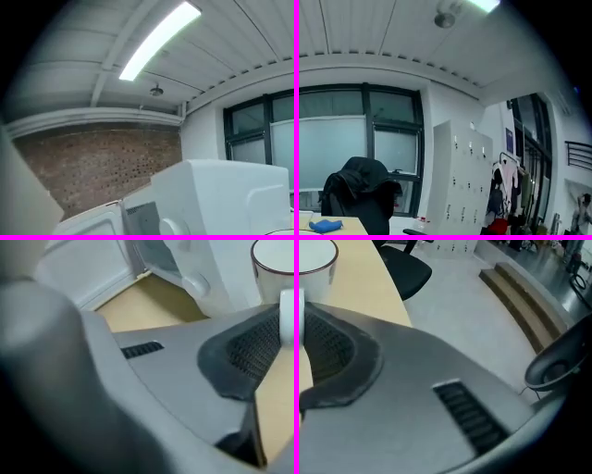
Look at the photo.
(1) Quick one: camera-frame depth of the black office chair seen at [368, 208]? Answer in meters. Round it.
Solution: It's about 0.93 m away.
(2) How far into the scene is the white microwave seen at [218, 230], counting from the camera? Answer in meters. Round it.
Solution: About 0.15 m.
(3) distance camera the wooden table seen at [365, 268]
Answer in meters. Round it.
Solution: About 0.35 m.
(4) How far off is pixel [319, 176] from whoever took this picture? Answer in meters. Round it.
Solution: It's 2.33 m away.
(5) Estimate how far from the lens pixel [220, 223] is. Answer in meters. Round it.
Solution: That's 0.15 m.
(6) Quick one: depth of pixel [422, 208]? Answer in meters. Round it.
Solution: Roughly 1.82 m.
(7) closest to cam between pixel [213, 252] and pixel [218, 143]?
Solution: It looks like pixel [213, 252] is nearer.
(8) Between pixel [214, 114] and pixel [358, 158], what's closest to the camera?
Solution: The closer one is pixel [358, 158].
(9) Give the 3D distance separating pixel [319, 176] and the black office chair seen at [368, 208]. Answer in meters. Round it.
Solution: Roughly 1.64 m in a straight line.
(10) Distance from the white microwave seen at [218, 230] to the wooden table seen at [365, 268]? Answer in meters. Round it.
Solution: I get 0.36 m.
